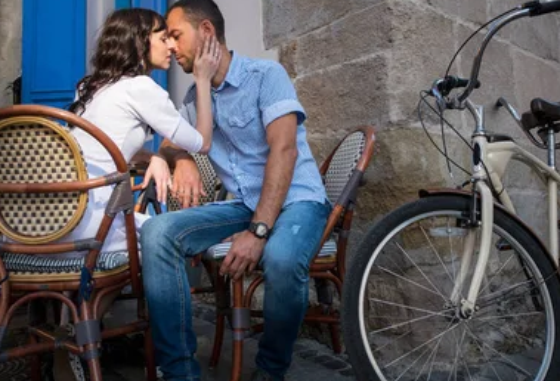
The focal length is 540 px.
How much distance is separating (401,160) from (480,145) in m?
0.47

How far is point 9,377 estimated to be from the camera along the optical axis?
86.1 inches

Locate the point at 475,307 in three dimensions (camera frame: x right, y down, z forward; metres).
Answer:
(0.57, 0.34, 1.57)

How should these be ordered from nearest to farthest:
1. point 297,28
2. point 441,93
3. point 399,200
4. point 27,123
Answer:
point 27,123, point 441,93, point 399,200, point 297,28

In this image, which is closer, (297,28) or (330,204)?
(330,204)

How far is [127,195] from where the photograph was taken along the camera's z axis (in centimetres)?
167

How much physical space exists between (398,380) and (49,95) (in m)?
4.65

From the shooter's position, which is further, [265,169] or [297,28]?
[297,28]

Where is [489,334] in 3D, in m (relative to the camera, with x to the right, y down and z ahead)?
(0.86, 0.59, 2.21)

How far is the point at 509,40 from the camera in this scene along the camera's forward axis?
2719 millimetres

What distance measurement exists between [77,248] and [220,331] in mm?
766

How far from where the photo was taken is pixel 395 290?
2.21 m

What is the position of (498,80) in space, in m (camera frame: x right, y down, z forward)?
(1.09, -0.55, 2.61)

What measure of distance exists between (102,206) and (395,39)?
1.28m

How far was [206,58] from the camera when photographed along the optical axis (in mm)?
2005

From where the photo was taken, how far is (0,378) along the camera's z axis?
2175mm

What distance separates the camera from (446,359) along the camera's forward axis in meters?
2.11

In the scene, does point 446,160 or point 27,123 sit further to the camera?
point 446,160

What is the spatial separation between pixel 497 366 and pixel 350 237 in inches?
31.1

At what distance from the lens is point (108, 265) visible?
171 centimetres

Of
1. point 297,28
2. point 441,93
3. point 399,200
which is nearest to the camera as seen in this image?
point 441,93

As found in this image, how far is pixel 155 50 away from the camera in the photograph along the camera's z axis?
2129 mm

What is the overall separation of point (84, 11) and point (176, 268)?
4.81m
